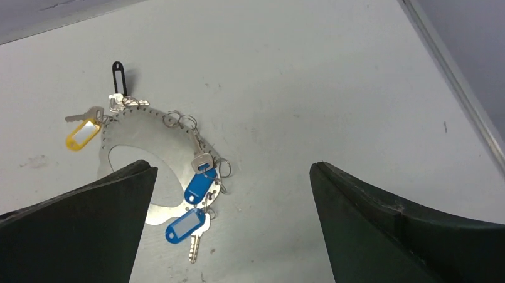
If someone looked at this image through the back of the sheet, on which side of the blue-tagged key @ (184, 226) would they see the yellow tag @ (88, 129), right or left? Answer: right
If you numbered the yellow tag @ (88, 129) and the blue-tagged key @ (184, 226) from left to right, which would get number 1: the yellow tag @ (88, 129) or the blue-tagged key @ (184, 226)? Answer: the yellow tag
